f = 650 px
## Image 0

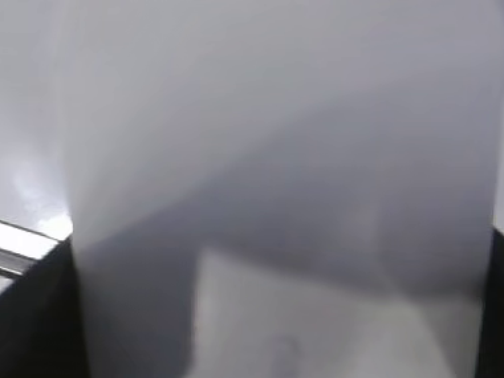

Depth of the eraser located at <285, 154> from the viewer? 9.4 cm.
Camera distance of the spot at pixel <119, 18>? 8.7 cm.
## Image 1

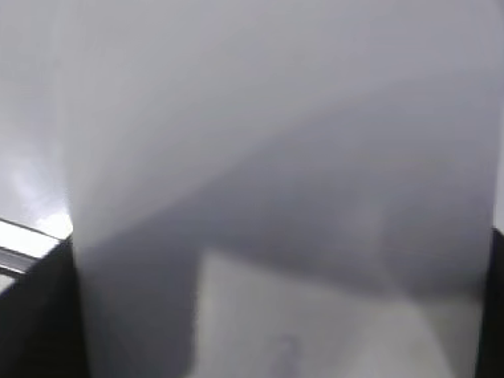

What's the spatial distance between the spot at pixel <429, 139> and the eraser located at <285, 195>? 2.2 cm.
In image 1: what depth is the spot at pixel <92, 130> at 9.3 cm.
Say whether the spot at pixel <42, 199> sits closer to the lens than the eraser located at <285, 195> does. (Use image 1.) No.
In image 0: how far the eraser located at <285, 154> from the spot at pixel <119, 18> 3.0 cm.
